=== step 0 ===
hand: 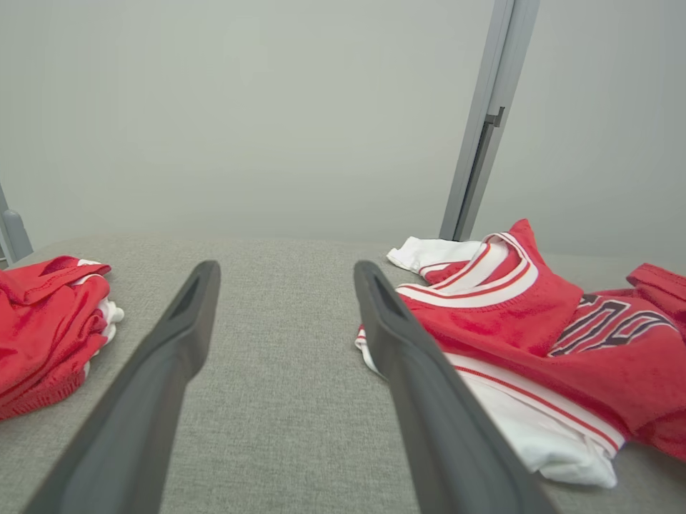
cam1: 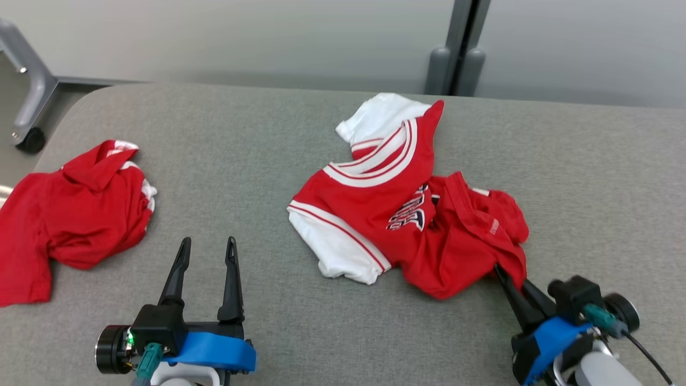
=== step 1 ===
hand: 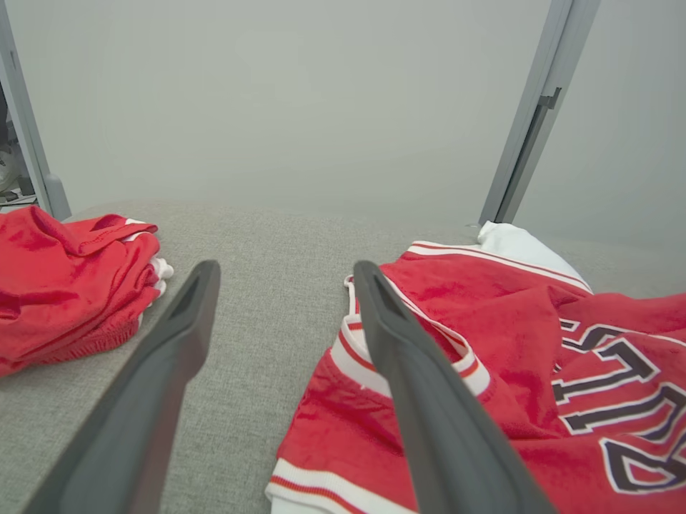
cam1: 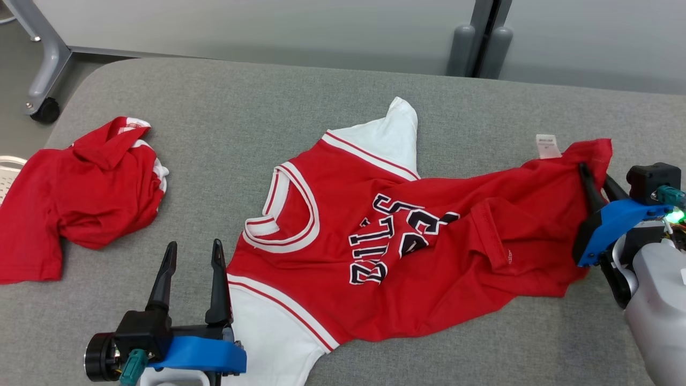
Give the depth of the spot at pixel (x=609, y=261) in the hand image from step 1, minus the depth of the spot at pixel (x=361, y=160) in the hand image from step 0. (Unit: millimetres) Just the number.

-270

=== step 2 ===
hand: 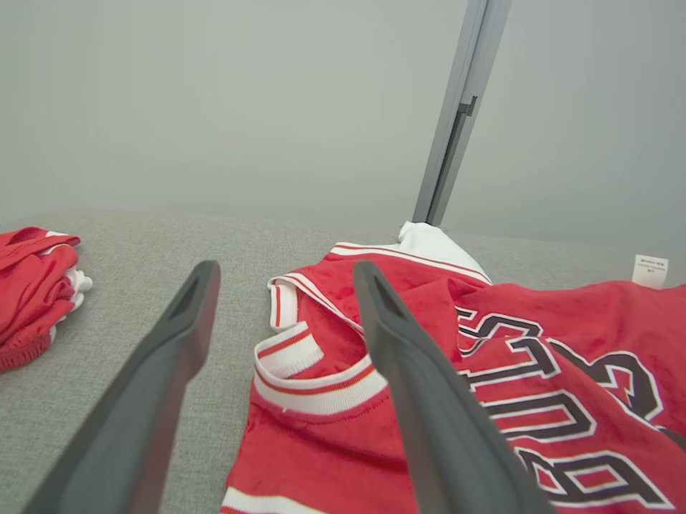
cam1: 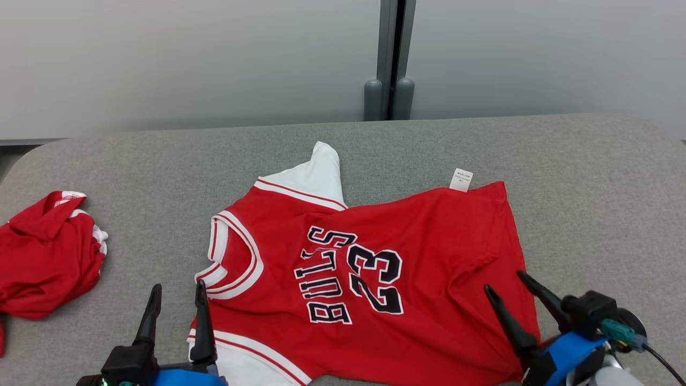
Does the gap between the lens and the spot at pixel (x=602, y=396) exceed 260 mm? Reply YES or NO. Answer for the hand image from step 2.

NO

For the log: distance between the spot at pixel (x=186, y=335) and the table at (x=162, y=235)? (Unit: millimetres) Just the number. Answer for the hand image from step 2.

328

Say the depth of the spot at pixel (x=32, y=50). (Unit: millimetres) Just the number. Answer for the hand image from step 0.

540

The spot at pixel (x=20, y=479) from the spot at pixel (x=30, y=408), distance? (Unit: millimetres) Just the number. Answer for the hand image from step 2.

40

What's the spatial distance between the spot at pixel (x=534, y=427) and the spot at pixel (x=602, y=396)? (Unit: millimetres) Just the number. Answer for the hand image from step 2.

40

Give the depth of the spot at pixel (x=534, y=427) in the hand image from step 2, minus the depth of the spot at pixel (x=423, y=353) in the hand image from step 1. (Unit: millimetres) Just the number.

124

